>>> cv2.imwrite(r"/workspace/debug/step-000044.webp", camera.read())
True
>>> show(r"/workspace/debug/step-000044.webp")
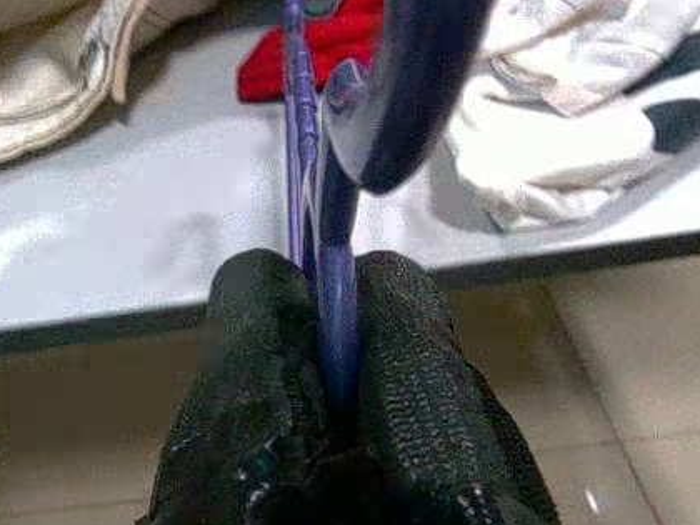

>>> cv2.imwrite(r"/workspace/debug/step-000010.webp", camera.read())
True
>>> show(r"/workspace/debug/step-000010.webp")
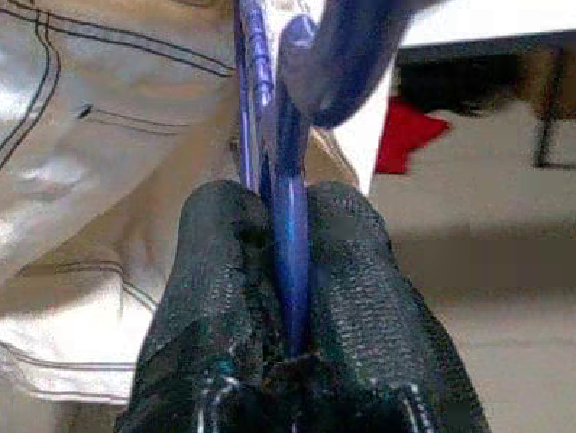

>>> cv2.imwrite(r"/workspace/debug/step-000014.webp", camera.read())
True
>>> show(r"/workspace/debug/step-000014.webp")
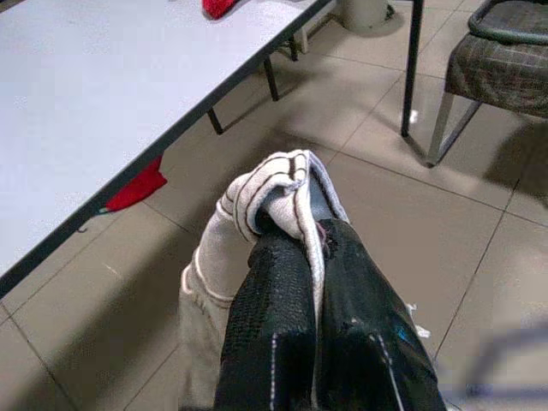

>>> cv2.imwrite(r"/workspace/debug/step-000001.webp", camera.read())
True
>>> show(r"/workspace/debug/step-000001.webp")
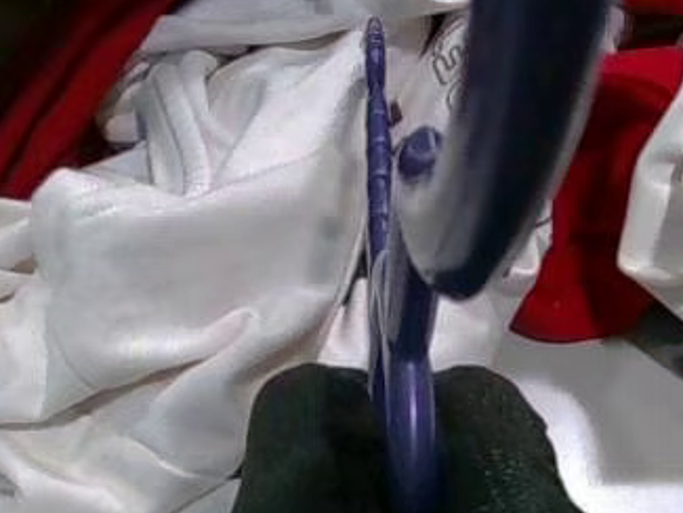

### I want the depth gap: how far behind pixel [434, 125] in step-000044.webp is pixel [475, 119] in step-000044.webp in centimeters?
Close to 21.1 cm.

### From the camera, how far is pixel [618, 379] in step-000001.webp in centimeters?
Somewhere near 23.0 cm.

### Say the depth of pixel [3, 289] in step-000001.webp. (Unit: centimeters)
The depth is 16.9 cm.

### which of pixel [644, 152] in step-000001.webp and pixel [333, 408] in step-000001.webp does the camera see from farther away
Farther: pixel [644, 152] in step-000001.webp

